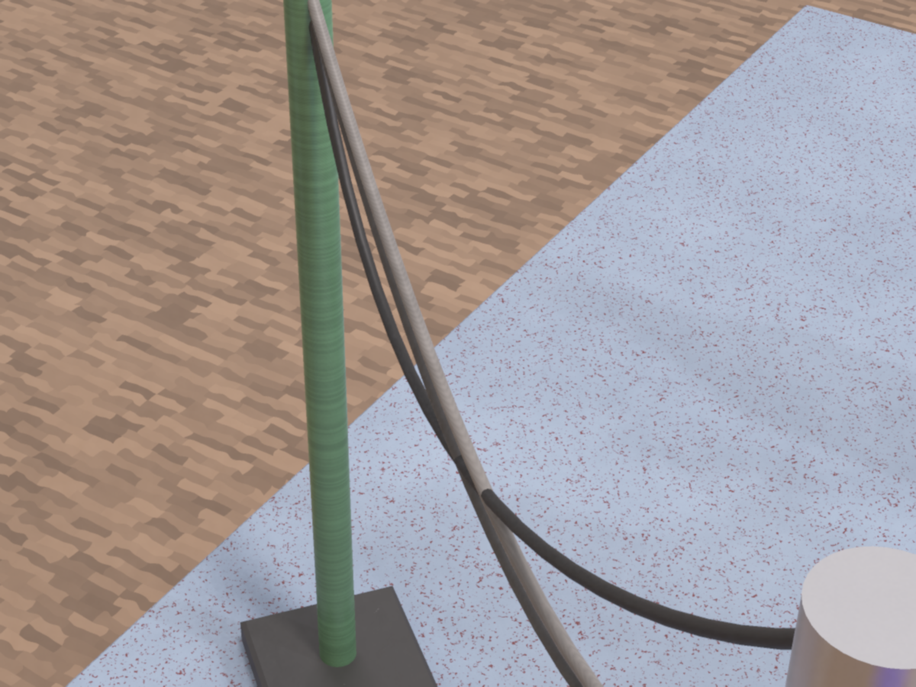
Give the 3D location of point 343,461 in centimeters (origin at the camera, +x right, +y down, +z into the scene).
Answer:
(-4.3, 4.4, 65.6)

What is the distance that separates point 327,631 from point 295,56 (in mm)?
258

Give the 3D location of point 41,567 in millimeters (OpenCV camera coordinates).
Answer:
(-499, 268, 2103)

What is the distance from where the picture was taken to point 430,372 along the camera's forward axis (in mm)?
485

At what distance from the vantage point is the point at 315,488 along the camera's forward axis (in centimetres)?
66.3

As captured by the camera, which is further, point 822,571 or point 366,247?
point 366,247

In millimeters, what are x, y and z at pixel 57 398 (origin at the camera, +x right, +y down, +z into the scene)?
(-538, 73, 2361)

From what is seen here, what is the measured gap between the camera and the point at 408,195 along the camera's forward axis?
9.105ft

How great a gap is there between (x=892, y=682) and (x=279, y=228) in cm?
247.7

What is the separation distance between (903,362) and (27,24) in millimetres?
2609

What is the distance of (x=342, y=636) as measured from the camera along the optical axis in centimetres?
70.9

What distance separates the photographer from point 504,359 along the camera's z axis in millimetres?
910

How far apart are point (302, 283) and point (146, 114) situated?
8.003 ft

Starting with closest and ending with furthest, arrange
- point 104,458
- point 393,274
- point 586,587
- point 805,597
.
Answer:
point 805,597, point 586,587, point 393,274, point 104,458

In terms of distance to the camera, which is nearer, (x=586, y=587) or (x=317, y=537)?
(x=586, y=587)

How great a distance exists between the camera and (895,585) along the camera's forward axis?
10.43 inches

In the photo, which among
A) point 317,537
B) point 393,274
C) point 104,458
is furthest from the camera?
point 104,458

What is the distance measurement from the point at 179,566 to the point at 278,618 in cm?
139.8

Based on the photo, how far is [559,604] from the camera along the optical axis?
0.770 m

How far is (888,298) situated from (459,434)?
541 millimetres

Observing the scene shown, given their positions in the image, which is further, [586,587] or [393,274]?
[393,274]

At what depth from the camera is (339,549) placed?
680 mm

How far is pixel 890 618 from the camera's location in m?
0.259
